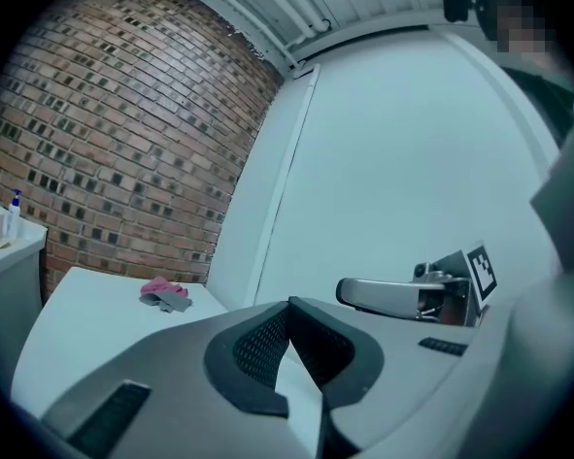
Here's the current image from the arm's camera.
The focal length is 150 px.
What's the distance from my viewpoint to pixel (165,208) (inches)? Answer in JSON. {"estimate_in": 22.2}
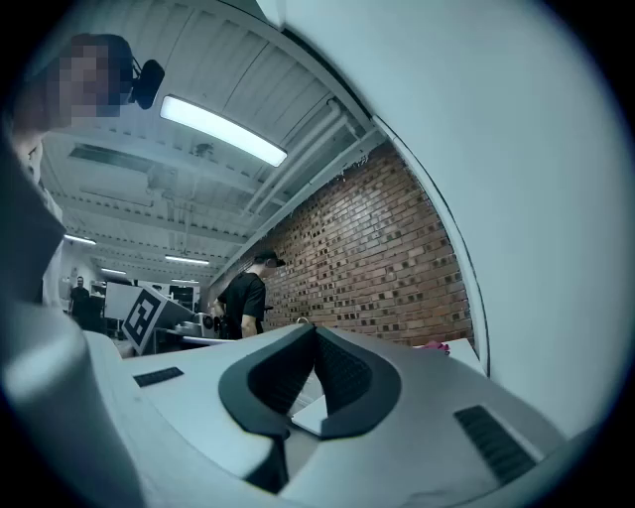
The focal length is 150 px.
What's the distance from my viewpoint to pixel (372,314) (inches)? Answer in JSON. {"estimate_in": 42.4}
